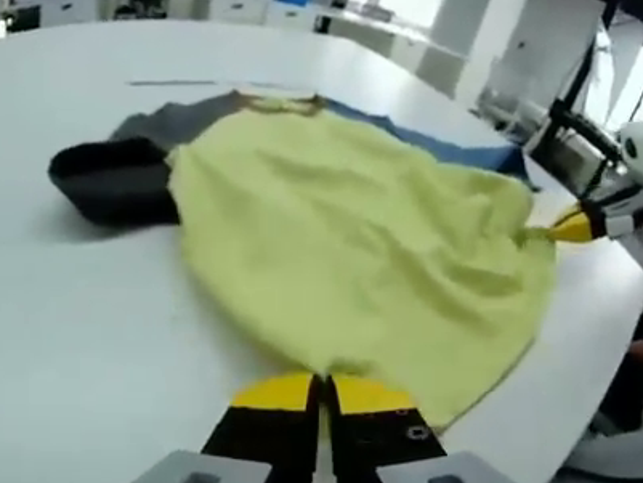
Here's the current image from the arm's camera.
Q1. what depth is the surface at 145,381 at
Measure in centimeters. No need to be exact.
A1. 14 cm

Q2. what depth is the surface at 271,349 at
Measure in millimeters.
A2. 170 mm

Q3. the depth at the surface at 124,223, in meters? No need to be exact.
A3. 0.21 m

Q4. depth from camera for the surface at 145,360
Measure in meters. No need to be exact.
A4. 0.15 m

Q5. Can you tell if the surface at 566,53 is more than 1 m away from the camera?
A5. yes

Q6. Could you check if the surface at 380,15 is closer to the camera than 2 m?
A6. no

